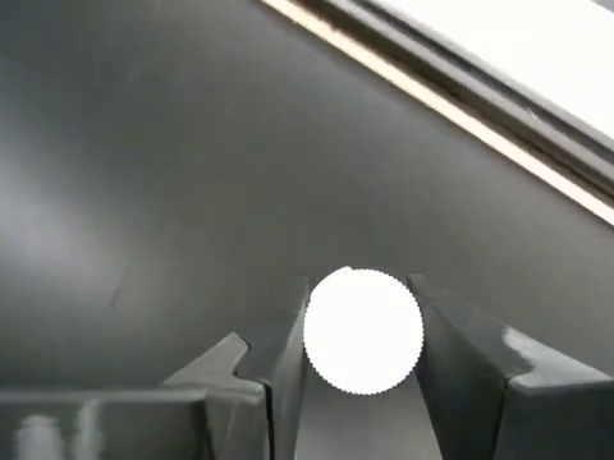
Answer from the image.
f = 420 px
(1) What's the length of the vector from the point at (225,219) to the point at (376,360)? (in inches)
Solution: 5.6 in
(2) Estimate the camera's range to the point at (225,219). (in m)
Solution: 0.216 m
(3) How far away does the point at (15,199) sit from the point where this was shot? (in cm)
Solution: 22.6 cm
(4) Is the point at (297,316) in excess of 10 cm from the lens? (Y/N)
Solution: N
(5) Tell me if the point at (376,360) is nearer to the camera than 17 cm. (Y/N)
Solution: Y
